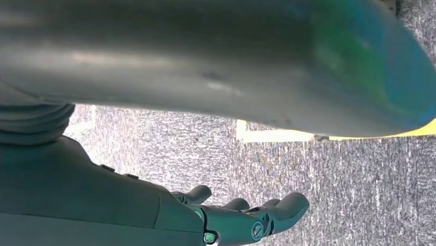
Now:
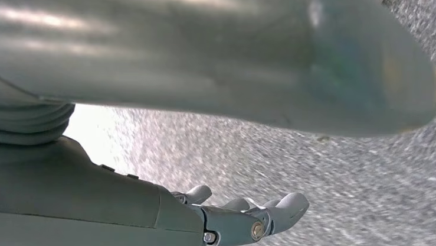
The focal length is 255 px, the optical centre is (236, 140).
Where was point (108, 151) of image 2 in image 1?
[123, 144]
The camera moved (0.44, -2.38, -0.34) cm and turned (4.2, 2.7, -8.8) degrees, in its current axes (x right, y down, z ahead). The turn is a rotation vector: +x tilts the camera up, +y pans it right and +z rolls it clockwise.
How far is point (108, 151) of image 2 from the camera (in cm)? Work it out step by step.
Match in image 1: (123, 144)
Lens distortion: small
Corrected for the turn = (123, 144) rotated by (-4.2, -2.7, 8.8) degrees = (107, 144)
Shift in y = 144 − 151 = -7 px, too small to triangulate
Depth by eye ≈ 95.0 cm
